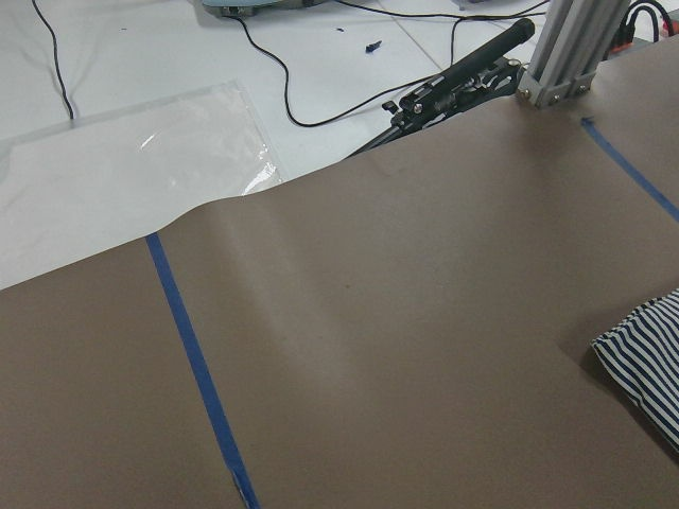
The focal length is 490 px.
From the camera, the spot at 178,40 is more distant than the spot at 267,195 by 278 mm.
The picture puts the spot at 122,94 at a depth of 643 mm.
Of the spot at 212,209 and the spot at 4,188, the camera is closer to the spot at 212,209.
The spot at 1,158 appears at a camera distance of 584 mm.
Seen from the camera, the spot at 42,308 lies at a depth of 371 mm.
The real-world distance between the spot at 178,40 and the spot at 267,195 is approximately 414 mm.
